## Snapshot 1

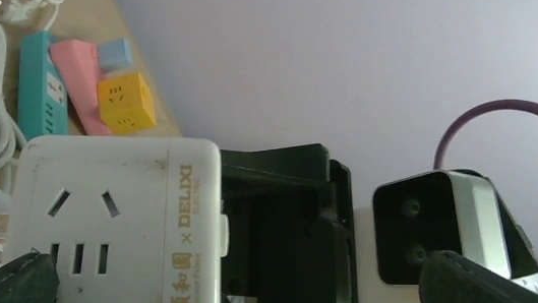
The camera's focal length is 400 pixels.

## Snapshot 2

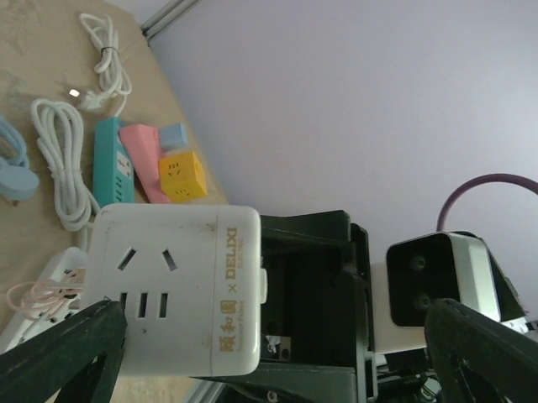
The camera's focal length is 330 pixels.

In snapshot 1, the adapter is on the left.
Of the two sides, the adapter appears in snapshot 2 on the left.
